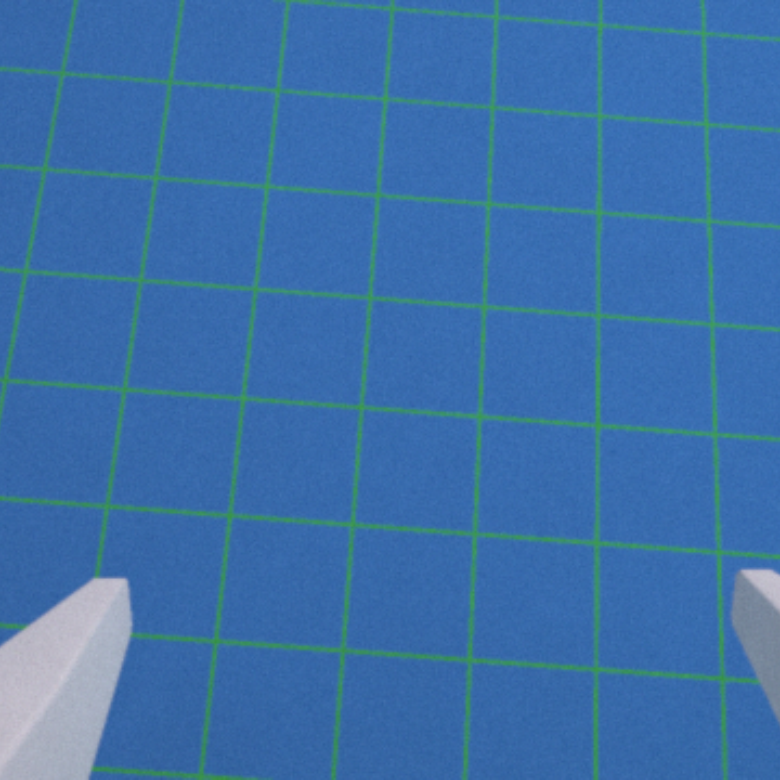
With a tolerance of 0.026 m, is the gripper pointed at the spot at pixel (477, 516)? Yes or no?
no

0.2 m forward along the gripper axis — would that still leave it short of the spot at pixel (477, 516)? Yes or no?
no

Operator question: how far should I jog the arm left/right and up/down to center on the spot at pixel (555, 70) in m? Just the number. Positive means right and up.
+0.045, +0.071

How much further along its pointing direction must the tool tip go to reach the level of the spot at pixel (555, 70) in m? Just the number.
0.174

